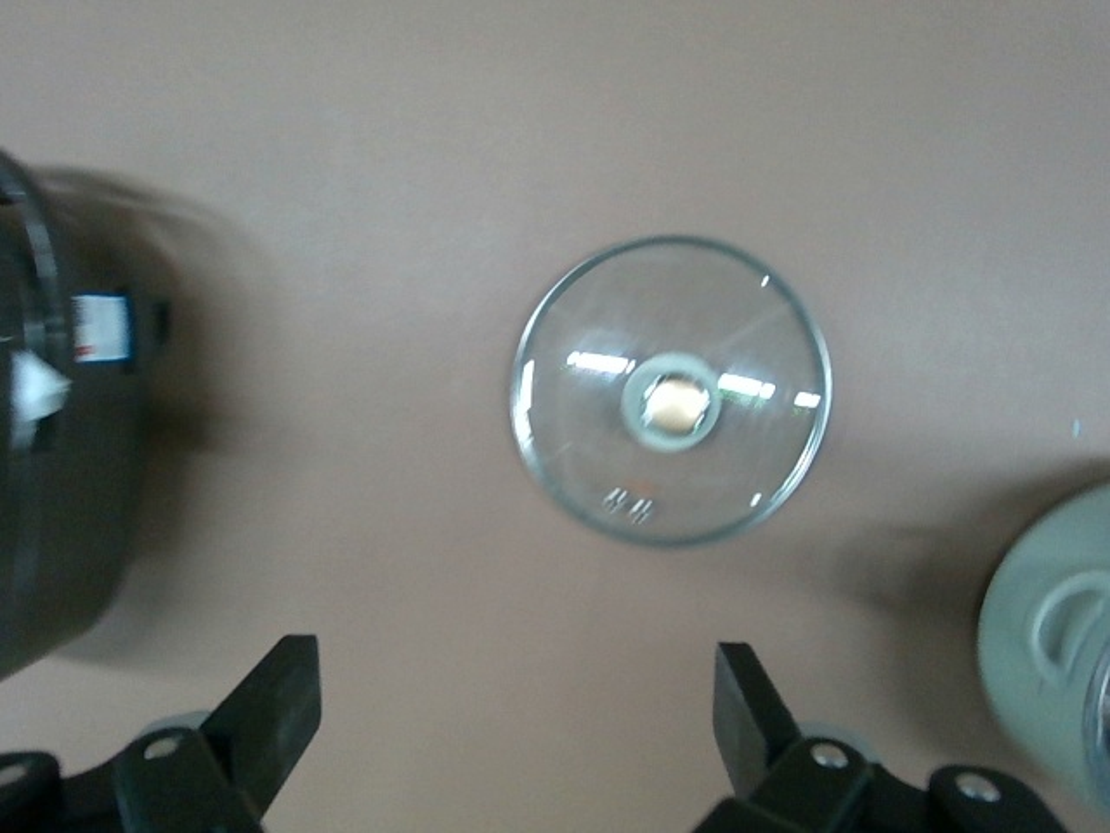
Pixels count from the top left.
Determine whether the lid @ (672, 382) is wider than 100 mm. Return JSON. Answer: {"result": true}
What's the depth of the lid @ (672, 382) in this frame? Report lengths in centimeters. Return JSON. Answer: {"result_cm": 47.3}
